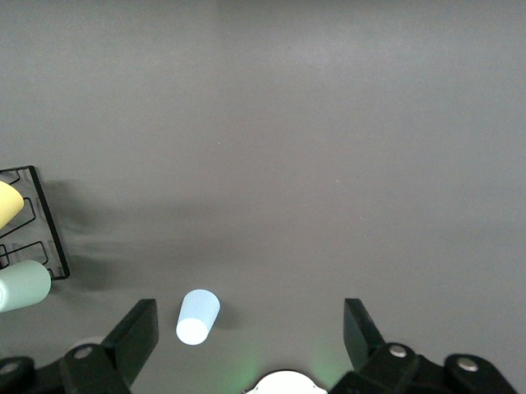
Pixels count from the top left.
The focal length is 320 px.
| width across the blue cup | 6.6 centimeters. |
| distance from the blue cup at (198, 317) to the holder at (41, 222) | 35.1 centimeters. |
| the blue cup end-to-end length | 10.6 centimeters. |
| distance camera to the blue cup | 57.0 centimeters. |
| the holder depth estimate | 60.1 centimeters. |
